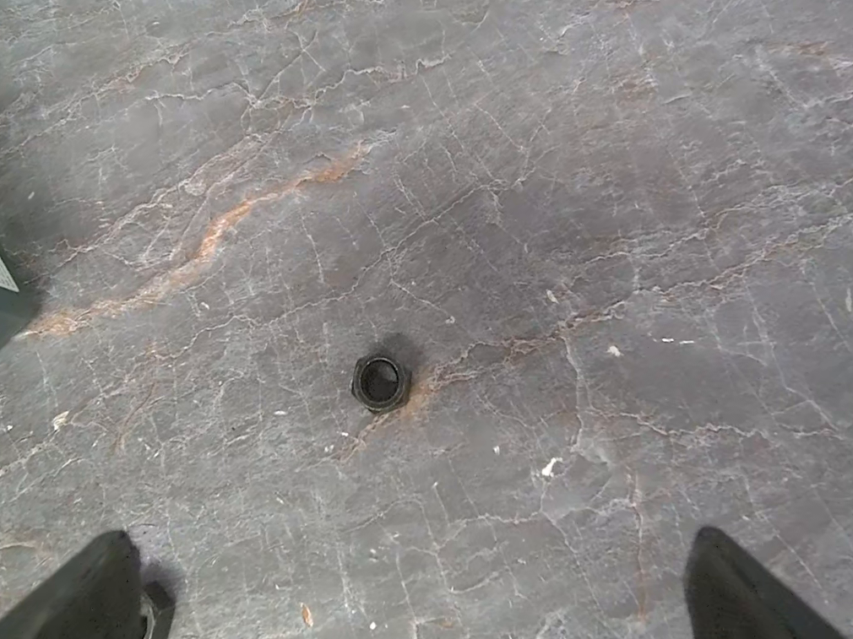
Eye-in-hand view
Q: need to line the fingers up with the small black nut located at [378, 372], which way, left or right?
A: left
Q: Still short of the small black nut located at [378, 372] after the jaws advance 20 cm straight ahead? (Y/N)
A: N
